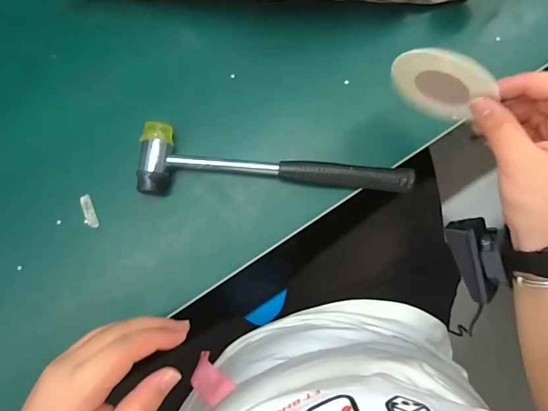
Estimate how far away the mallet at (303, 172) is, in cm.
36.9
